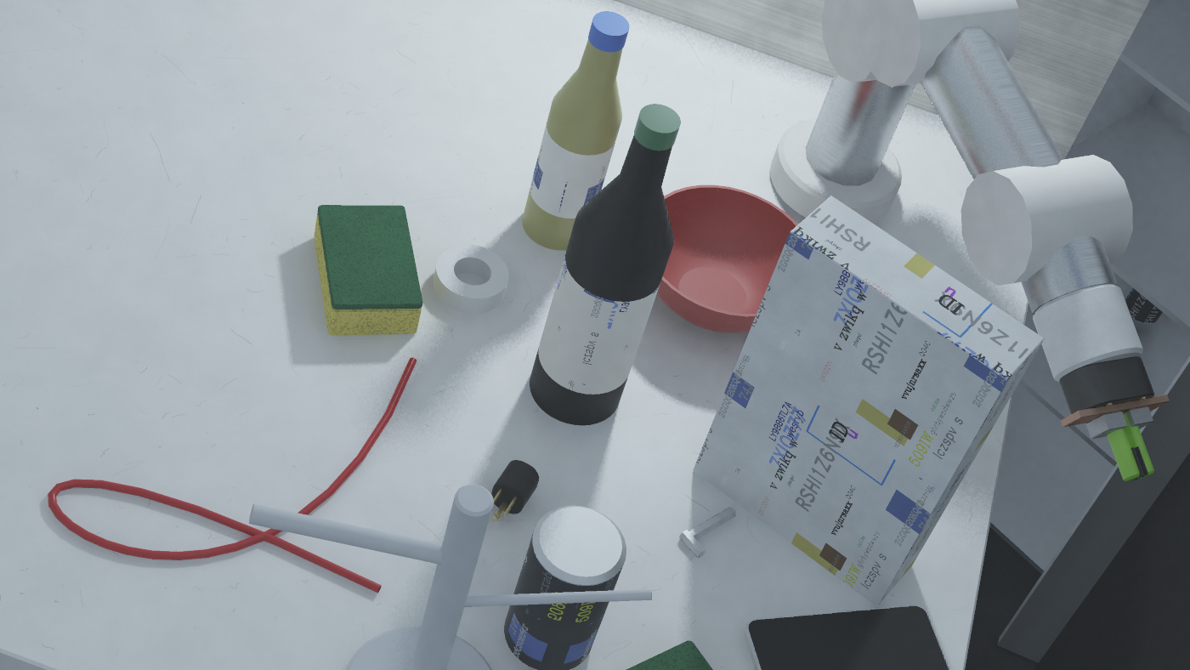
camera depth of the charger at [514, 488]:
4.7 feet
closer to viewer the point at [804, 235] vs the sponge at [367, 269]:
the point at [804, 235]
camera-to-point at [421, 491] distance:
4.7 feet
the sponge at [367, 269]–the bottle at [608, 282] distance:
0.8 feet
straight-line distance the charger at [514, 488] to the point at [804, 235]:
1.0 feet
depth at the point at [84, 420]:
4.7 feet
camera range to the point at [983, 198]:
4.9 feet
